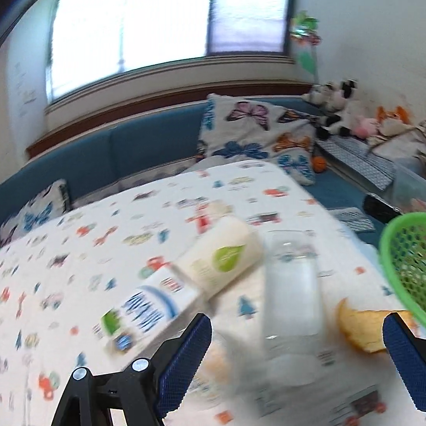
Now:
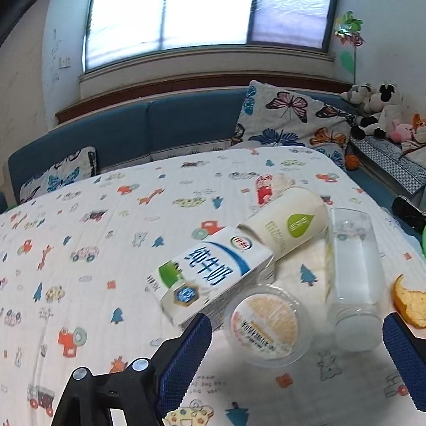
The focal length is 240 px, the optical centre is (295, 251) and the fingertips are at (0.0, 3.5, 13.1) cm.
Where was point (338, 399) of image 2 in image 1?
out of view
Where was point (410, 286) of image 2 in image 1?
[361, 305]
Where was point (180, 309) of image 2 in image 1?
[119, 357]
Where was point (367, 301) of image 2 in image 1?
[304, 333]
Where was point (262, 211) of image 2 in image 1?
[192, 248]
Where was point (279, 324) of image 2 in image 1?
[211, 364]
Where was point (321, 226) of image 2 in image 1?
[256, 254]
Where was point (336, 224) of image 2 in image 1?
[275, 247]
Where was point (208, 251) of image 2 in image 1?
[143, 297]
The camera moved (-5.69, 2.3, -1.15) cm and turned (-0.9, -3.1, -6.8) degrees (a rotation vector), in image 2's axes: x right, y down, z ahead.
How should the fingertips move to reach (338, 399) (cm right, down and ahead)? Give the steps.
In image 1: out of view, so can't triangulate
Depth by eye: about 16.8 cm
Right of the camera: about 3.6 cm
Down from the camera: about 12.1 cm
Offset = (right, down, depth) - fingertips = (3.6, 12.1, 16.8) - (0.0, 3.5, 13.1) = (3.6, 8.6, 3.7) cm
Would closing now pinch that exact spot? no
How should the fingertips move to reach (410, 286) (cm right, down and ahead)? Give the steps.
In image 1: (361, 305)
Lens distortion: too large to triangulate
Depth by eye: about 26.3 cm
Right of the camera: about 13.9 cm
Down from the camera: about 4.2 cm
Offset = (right, down, depth) - fingertips = (13.9, 4.2, 26.3) - (0.0, 3.5, 13.1) = (13.9, 0.7, 13.2) cm
Would closing now pinch that exact spot? no
